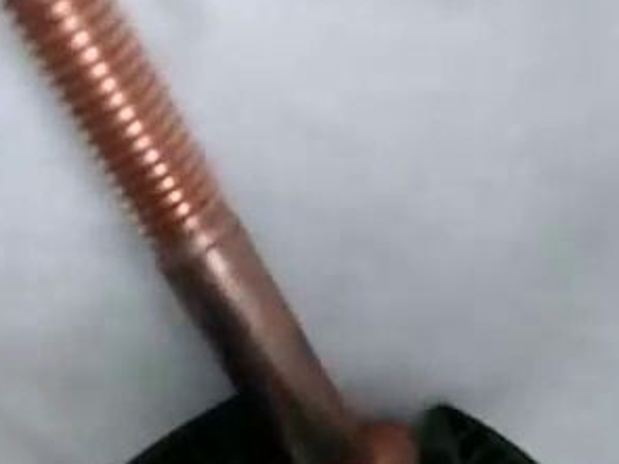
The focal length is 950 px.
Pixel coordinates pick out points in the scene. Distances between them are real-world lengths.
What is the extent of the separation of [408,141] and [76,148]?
40mm

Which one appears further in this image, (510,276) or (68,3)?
(510,276)

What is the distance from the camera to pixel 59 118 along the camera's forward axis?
111mm

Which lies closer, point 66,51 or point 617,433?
point 66,51

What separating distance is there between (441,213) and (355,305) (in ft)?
0.057

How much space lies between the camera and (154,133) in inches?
4.31

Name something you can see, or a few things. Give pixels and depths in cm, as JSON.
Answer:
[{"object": "bolt", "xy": [162, 190], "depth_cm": 11.2}]

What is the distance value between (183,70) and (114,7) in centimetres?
1.0

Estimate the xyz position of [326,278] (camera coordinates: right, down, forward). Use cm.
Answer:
(0.2, 0.6, 12.6)

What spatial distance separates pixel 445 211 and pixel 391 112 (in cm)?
1.6

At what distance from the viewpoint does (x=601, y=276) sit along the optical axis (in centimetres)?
12.8

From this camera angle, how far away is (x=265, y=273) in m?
0.121

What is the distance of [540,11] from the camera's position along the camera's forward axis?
0.110 m

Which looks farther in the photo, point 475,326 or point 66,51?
point 475,326

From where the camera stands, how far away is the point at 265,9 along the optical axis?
108mm

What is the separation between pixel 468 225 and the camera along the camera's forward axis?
12.3 centimetres

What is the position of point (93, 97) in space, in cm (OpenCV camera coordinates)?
(-2.4, -1.5, 10.6)

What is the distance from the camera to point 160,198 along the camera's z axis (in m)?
0.113
